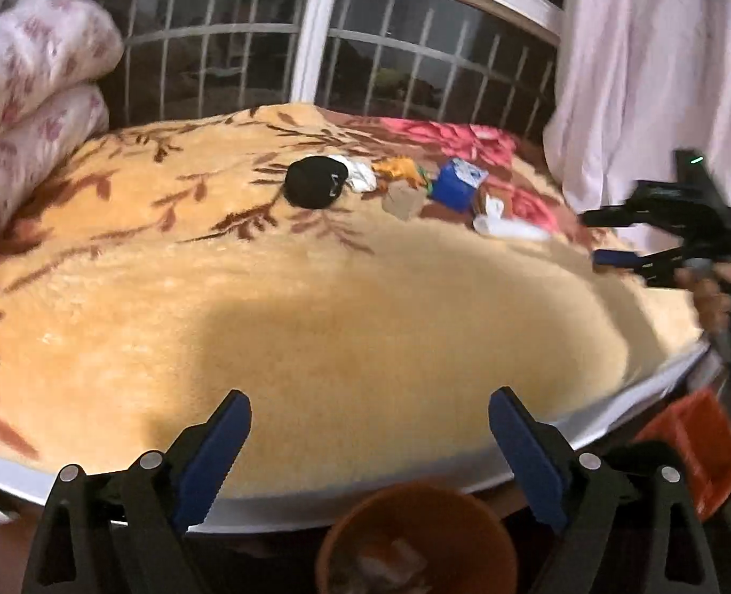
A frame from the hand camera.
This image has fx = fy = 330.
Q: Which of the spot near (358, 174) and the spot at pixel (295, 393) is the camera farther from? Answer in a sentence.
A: Depth comparison of the spot near (358, 174) and the spot at pixel (295, 393): the farther is the spot near (358, 174).
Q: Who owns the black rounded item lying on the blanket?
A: I can't tell who owns it from this photo.
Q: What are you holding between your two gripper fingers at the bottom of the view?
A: I'm not holding anything; the space between my fingers is empty.
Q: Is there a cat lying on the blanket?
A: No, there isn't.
